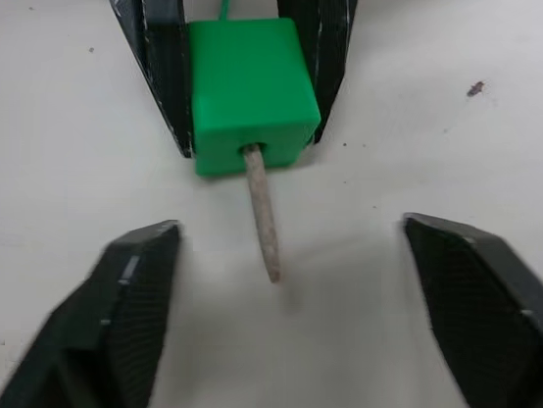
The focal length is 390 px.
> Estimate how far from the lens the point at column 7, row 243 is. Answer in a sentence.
It's 100 mm away.
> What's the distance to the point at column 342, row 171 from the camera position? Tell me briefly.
Looks like 112 mm.
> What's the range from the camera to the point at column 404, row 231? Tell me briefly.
About 107 mm.
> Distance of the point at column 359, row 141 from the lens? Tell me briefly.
116 mm, roughly.
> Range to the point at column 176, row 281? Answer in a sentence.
I'd say 98 mm.
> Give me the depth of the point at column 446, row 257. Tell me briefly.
82 mm or so.
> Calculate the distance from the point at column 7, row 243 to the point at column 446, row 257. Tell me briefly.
Somewhere around 110 mm.
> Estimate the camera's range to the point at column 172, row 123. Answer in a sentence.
The depth is 92 mm.
